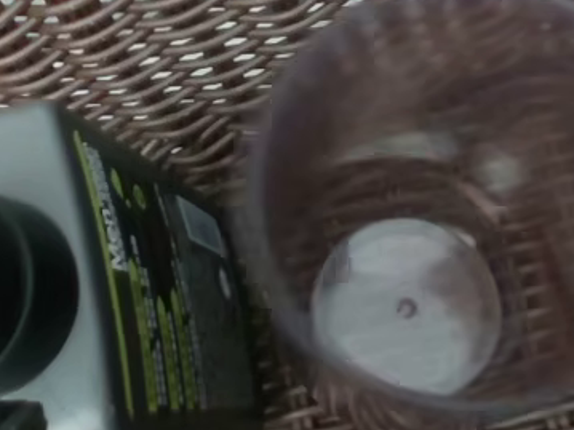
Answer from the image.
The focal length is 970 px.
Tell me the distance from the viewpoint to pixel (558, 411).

24.7 cm

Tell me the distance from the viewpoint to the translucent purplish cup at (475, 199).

25.0 cm

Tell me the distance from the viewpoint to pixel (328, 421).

26.0 cm

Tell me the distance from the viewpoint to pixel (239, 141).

26.9 cm

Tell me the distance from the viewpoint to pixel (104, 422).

15.9 cm

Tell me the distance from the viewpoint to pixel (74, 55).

23.9 cm

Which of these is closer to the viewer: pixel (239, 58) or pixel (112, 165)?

pixel (112, 165)

